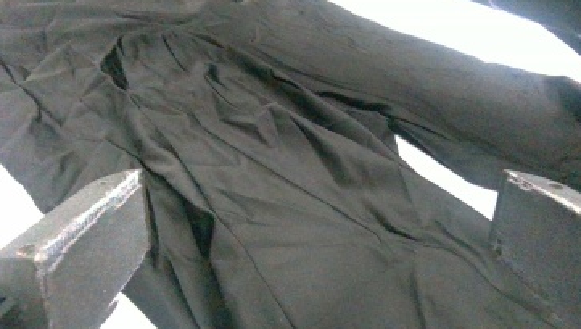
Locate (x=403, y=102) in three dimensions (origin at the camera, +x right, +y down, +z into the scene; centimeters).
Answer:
(8.7, -4.8, 26.9)

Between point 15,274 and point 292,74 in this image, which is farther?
point 292,74

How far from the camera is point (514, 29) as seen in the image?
437 millimetres

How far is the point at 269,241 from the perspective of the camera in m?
0.170

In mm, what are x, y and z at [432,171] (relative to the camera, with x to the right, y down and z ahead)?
(91, 5, 225)

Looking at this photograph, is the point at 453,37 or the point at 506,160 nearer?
the point at 506,160

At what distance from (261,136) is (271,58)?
0.329ft

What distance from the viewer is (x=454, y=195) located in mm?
196

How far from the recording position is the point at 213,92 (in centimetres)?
24.3

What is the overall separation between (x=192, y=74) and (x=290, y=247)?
154mm

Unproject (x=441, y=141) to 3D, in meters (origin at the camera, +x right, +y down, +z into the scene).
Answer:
(0.105, -0.016, 0.243)

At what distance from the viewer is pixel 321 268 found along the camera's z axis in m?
0.163

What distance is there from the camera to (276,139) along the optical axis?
21.9 centimetres

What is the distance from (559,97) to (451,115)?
0.134 metres

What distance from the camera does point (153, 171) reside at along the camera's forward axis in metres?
0.177

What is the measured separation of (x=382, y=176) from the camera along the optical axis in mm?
204

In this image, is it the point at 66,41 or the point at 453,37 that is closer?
the point at 66,41

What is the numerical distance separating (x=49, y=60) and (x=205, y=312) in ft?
0.665

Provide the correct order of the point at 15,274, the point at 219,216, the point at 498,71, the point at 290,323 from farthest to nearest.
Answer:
1. the point at 498,71
2. the point at 219,216
3. the point at 290,323
4. the point at 15,274

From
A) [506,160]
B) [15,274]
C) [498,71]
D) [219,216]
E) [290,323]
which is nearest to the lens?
[15,274]

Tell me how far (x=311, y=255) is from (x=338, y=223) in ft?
0.083

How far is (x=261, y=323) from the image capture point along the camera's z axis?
0.133 m

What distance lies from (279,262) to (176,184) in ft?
0.202
